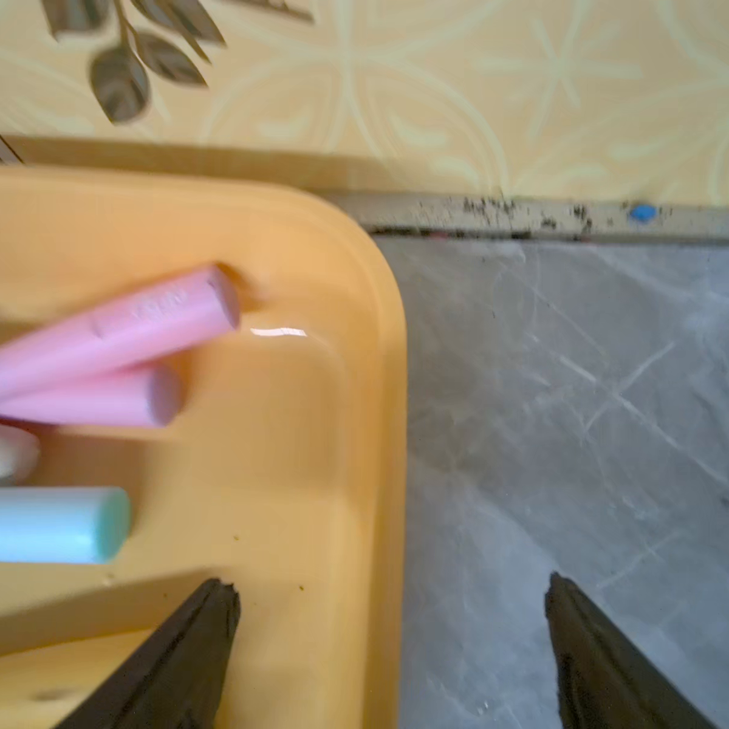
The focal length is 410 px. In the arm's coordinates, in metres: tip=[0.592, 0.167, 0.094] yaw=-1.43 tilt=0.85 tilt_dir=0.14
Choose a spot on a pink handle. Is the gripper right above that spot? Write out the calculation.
Pink handle: pixel (85, 354)
Going straight down, the gripper lands at: (380, 593)
Error right in the image: about -0.115 m
Error up in the image: about 0.074 m
Image right, in the arm's axes = (cos(yaw), sin(yaw)) = (cos(-1.43), sin(-1.43)) = (0.140, -0.990)
Image up, in the arm's axes = (-sin(yaw), cos(yaw)) = (0.990, 0.140)
Move = error right * image right + error up * image up = -0.115 * (0.140, -0.990) + 0.074 * (0.990, 0.140) = (0.057, 0.124) m
Goal = tip + move = (0.592, 0.167) + (0.057, 0.124) = (0.649, 0.291) m
Distance to move = sqrt(0.057^2 + 0.124^2) = 0.136 m
Lined up (within 0.02 m)? 0.136 >= 0.02, so no
